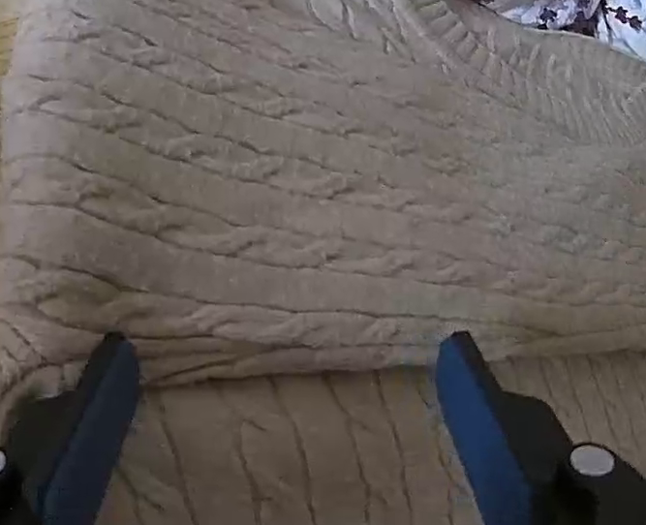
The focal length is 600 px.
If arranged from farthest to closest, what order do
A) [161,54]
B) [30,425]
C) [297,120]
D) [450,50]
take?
[450,50]
[297,120]
[161,54]
[30,425]

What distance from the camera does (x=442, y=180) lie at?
197mm

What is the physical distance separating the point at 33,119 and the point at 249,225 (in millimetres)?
57

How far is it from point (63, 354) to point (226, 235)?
0.050 m

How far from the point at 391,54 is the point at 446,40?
45mm

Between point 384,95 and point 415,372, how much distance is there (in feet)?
0.318

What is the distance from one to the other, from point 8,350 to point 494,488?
0.086 meters

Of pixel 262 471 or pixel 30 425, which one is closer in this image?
pixel 30 425

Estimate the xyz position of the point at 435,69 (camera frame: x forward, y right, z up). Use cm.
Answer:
(22.8, 4.6, 7.7)

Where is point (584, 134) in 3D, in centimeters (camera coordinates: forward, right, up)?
(27.6, 13.3, 6.2)

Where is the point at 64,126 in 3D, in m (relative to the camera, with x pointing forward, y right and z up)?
(0.118, -0.056, 0.029)

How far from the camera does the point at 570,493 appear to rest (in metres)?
0.075

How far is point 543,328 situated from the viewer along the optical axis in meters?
0.194

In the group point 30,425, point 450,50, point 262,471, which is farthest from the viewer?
point 450,50

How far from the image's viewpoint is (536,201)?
0.739 feet

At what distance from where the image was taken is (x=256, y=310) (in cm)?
13.6

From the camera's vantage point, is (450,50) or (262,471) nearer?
(262,471)

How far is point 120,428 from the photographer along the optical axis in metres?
0.096

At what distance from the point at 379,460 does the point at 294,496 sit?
25mm

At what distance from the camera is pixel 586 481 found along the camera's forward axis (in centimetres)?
7.4

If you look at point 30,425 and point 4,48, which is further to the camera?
point 4,48

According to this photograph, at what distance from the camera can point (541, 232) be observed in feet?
0.714

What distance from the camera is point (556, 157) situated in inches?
9.89
